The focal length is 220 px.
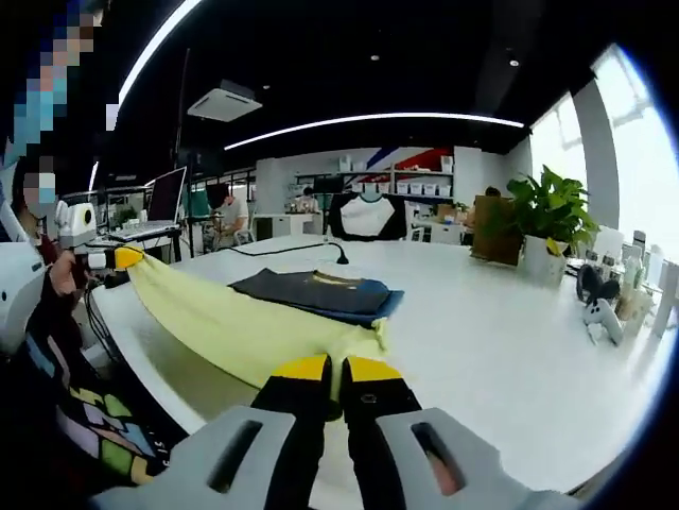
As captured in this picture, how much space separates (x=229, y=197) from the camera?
92.58 inches

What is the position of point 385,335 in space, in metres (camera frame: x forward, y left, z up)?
(0.293, -0.067, -0.112)

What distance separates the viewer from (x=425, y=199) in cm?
466.5

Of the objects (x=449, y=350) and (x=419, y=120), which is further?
(x=419, y=120)

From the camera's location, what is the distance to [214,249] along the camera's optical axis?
222.5 cm

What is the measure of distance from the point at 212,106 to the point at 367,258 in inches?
132.62

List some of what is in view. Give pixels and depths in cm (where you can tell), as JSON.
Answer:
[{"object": "game controller", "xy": [598, 312]}, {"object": "folded dark blue garment", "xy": [318, 291], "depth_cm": 42.6}, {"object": "yellow garment", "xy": [228, 319]}]

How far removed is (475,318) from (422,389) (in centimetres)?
20.6

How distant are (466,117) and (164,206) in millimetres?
4085

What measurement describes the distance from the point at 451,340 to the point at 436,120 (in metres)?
5.028

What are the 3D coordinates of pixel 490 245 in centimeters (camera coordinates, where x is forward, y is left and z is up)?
(73.7, -60.8, 3.3)

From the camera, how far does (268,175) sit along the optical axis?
6410 mm

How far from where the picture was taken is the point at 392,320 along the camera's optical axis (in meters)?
0.341

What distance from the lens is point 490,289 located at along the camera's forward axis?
0.449m

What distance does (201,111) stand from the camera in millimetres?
2432

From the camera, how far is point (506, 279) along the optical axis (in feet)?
1.655

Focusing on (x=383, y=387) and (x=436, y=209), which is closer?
(x=383, y=387)
